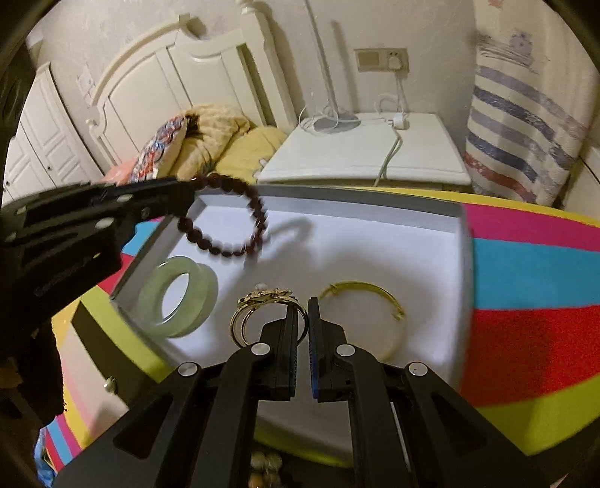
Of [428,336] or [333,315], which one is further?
[333,315]

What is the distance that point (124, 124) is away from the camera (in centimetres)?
95.6

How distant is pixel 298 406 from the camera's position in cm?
11.6

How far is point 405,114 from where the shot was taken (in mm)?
638

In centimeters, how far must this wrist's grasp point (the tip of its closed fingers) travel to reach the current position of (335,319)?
2.9

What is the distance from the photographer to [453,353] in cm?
9.6

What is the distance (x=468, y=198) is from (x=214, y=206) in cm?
28.6

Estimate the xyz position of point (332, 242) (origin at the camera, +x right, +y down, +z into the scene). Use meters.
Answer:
(0.025, -0.005, 0.188)

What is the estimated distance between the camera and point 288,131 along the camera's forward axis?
81.3 cm

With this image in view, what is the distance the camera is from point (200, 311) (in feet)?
0.571

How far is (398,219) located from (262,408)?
0.171 meters

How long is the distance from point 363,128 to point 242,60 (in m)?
0.514

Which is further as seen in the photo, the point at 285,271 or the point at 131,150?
the point at 131,150

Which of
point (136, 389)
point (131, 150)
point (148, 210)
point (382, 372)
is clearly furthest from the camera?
point (131, 150)

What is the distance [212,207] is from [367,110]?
72.0cm

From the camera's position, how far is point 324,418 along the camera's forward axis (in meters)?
0.107

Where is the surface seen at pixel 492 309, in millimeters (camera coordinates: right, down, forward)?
(133, 42, 116)

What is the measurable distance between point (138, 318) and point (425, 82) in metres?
0.929

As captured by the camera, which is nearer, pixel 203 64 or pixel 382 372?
pixel 382 372

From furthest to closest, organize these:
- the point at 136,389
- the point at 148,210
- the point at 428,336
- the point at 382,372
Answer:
1. the point at 136,389
2. the point at 428,336
3. the point at 148,210
4. the point at 382,372

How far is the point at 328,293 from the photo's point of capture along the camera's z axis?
0.515ft

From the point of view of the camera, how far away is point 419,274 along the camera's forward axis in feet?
0.489

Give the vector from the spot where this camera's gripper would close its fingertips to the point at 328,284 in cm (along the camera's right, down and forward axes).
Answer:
(1.8, -1.0, 3.6)

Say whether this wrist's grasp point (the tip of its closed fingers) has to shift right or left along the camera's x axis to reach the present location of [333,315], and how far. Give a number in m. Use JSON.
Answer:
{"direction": "right", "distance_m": 0.020}

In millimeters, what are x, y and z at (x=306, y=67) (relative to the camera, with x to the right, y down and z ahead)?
(19, -640, 635)

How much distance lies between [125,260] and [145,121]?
1157 millimetres

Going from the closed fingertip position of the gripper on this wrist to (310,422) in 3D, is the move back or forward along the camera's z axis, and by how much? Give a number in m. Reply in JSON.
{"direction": "back", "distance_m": 0.022}
